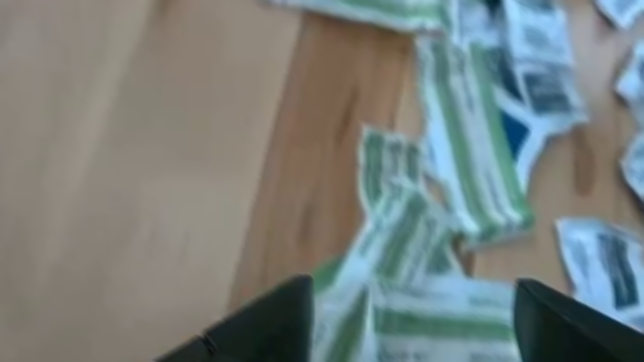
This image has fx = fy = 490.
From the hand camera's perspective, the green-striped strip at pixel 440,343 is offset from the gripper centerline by 3.8 centimetres down.
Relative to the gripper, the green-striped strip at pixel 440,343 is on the right.
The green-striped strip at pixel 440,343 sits 16.4 centimetres from the camera.
